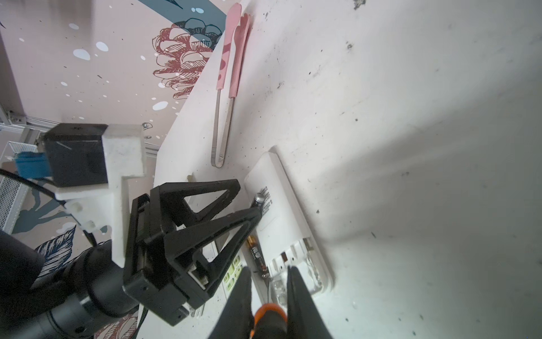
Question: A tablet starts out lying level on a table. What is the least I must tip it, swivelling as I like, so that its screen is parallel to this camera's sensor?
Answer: Approx. 51°.

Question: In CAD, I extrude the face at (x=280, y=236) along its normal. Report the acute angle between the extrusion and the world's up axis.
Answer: Approx. 2°.

